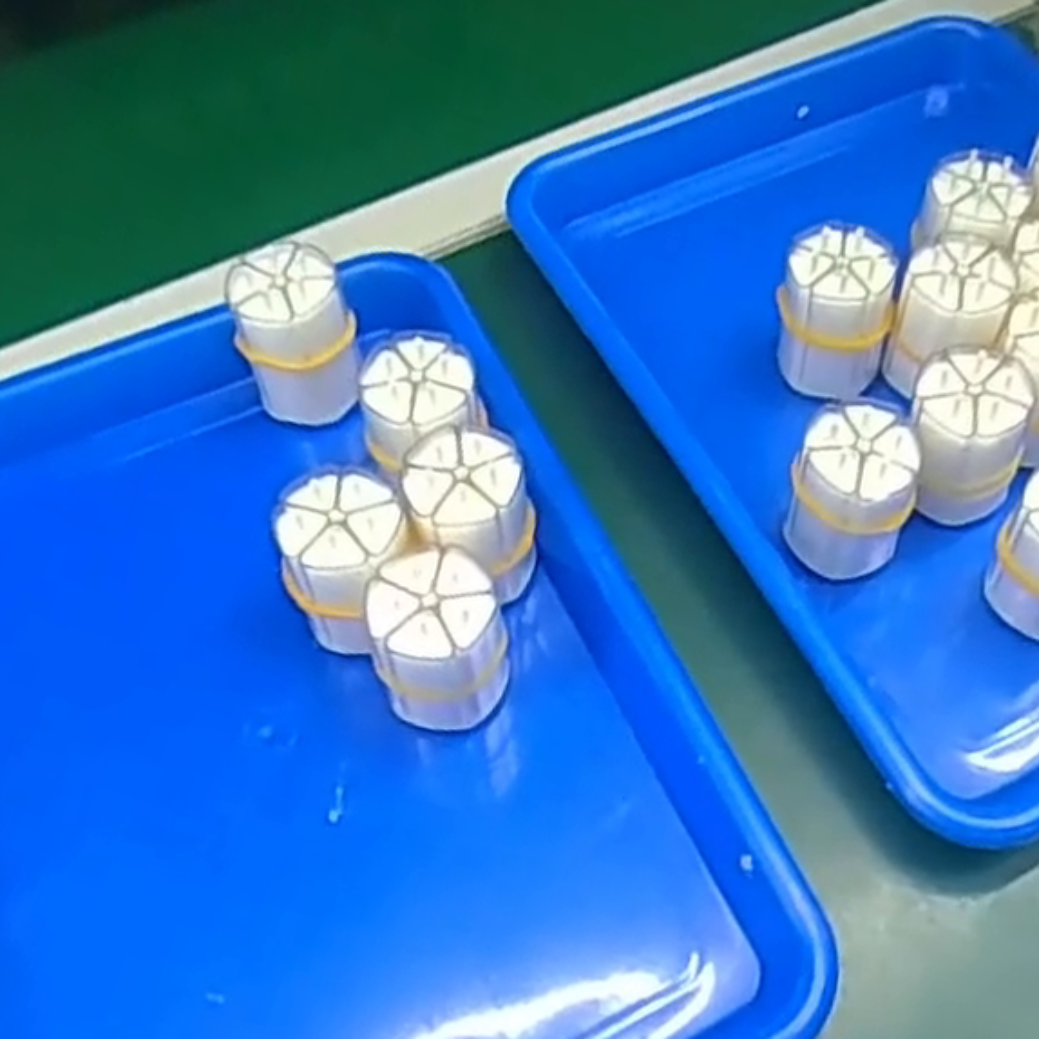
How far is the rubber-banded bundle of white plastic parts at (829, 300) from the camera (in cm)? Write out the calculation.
Endpoints: (842, 223), (826, 400)
True size: about 6.6 cm
Apparent size = sqrt((842 - 826)^2 + (400 - 223)^2) = 178 px
Focal length: about 1280 px
Distance = focal length * true size / apparent size = 1280 * 6.6 / 178 = 47.5 cm
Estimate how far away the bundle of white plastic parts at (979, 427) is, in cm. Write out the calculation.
Endpoints: (981, 348), (946, 526)
True size: about 6.4 cm
Apparent size = sqrt((981 - 946)^2 + (526 - 348)^2) = 181 px
Distance = focal length * true size / apparent size = 1280 * 6.4 / 181 = 45.3 cm
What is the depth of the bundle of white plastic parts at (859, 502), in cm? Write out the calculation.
Endpoints: (852, 402), (852, 580)
True size: about 6.0 cm
Apparent size = 580 - 402 = 178 px
Distance = focal length * true size / apparent size = 1280 * 6.0 / 178 = 43.1 cm
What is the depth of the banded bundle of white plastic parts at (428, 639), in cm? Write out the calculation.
Endpoints: (434, 546), (434, 732)
True size: about 5.8 cm
Apparent size = 732 - 546 = 186 px
Distance = focal length * true size / apparent size = 1280 * 5.8 / 186 = 39.9 cm
